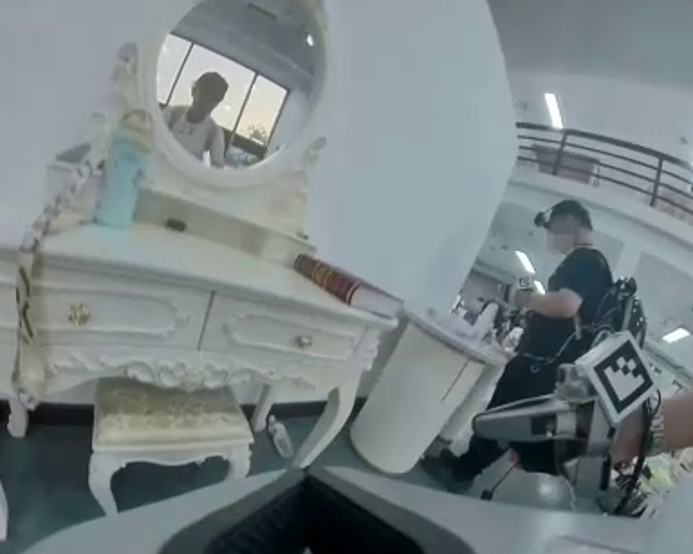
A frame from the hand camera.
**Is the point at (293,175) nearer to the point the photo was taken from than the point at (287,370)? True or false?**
false

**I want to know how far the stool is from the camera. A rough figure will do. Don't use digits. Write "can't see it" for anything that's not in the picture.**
forty-three centimetres

